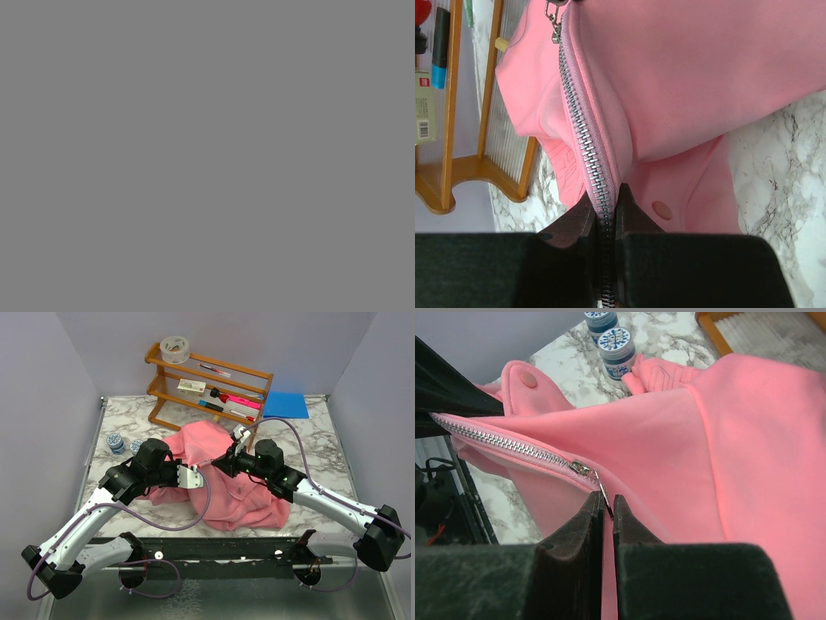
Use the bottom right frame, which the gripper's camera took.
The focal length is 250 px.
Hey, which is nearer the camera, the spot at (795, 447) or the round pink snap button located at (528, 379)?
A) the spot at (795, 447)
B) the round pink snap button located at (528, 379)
B) the round pink snap button located at (528, 379)
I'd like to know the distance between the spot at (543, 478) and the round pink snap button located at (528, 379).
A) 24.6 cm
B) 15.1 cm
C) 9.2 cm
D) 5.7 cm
C) 9.2 cm
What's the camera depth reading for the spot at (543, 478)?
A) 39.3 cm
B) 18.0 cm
B) 18.0 cm
